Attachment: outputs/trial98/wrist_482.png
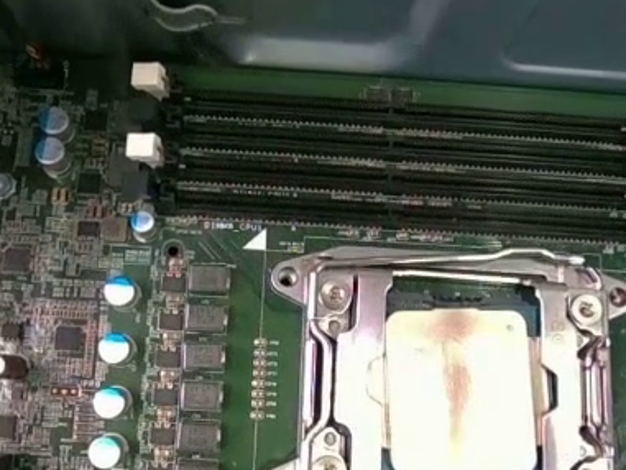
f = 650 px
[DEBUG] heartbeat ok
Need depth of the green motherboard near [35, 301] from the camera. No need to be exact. about 7 inches
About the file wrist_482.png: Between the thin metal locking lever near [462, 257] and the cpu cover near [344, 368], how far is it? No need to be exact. about 2 inches
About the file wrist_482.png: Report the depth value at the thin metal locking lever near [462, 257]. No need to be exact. about 7 inches
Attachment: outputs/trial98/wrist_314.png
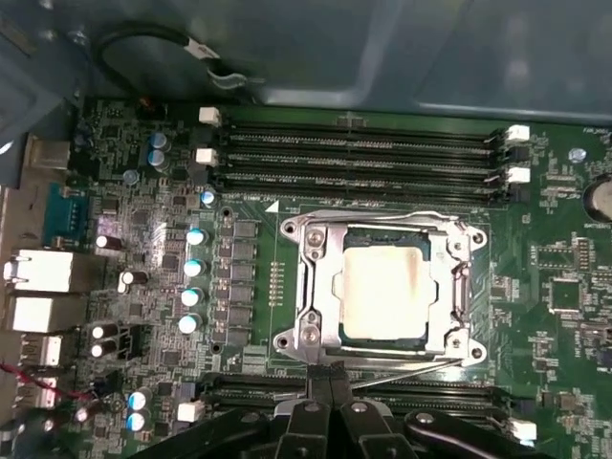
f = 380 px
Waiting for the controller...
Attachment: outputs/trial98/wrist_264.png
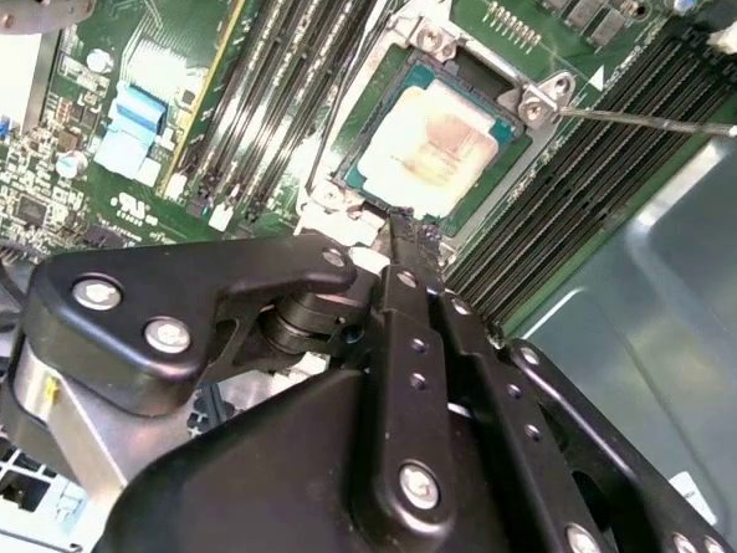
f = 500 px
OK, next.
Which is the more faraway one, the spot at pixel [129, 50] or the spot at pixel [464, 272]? the spot at pixel [464, 272]
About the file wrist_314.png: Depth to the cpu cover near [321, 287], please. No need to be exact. about 7 inches
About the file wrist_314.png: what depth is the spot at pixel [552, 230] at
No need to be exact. about 7 inches
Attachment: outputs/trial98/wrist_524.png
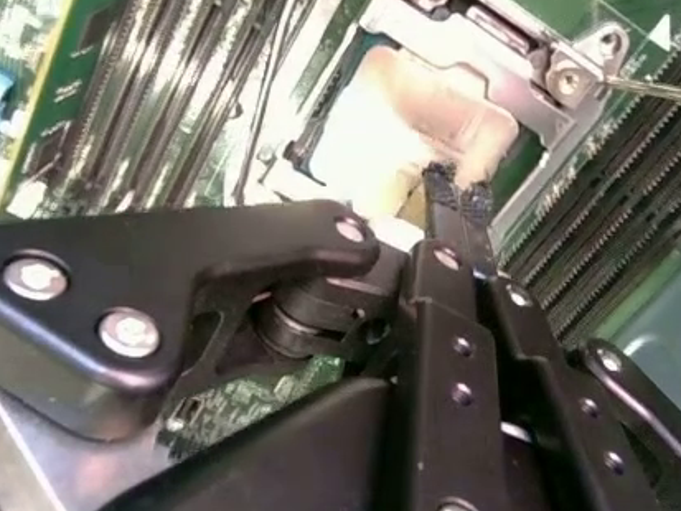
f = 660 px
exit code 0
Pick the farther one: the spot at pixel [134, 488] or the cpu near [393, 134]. the cpu near [393, 134]
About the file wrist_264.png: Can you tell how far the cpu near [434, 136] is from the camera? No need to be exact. about 7 inches
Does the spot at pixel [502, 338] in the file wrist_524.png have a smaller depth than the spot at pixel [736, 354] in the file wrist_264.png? yes
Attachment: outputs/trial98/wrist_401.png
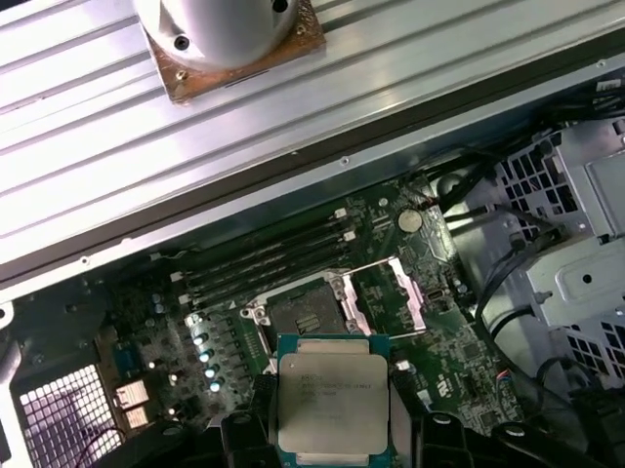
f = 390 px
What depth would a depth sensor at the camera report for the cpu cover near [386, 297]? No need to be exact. about 13 inches
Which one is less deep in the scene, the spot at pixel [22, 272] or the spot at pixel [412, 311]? the spot at pixel [22, 272]
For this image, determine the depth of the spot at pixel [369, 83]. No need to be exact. about 15 inches
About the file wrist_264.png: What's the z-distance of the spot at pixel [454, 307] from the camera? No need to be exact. about 5 inches
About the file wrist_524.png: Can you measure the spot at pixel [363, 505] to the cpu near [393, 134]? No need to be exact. about 4 inches
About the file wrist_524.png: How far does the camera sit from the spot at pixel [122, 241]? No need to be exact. about 3 inches
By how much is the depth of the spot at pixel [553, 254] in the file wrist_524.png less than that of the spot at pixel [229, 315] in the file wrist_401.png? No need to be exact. 6 inches
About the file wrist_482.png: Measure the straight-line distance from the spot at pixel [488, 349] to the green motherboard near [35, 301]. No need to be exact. about 5 inches
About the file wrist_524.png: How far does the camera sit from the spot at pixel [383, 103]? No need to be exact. about 6 inches
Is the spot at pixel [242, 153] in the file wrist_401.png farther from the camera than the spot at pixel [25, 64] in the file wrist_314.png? yes
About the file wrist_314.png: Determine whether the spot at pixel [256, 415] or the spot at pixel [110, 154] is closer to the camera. the spot at pixel [256, 415]
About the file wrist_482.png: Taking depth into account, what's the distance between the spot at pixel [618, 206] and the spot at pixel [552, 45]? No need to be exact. about 2 inches
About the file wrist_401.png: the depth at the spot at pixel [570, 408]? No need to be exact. about 12 inches
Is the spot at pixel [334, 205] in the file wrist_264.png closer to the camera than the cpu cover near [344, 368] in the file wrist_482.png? no
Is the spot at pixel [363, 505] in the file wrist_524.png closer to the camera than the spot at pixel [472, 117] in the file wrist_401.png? yes
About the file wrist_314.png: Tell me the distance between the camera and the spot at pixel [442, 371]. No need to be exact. about 7 inches
